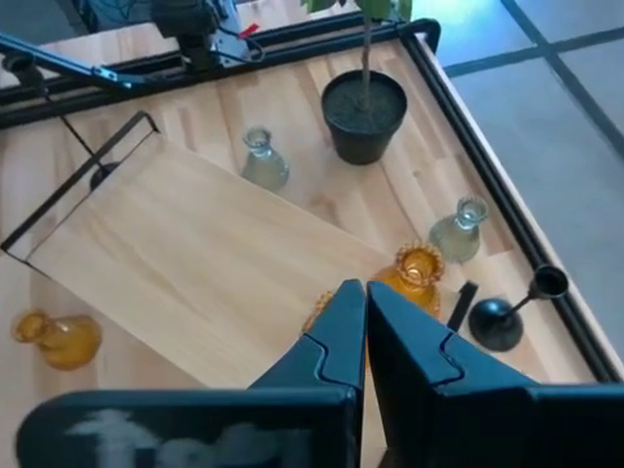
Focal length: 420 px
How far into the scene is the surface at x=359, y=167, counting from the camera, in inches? 26.0 in
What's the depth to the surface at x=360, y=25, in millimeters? 800 mm
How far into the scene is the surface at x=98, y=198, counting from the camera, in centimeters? 47.9 cm
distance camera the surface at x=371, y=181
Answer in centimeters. 64.8 cm
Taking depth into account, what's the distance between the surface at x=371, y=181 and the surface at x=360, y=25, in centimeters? 35.1 cm
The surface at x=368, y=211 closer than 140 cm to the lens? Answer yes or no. Yes
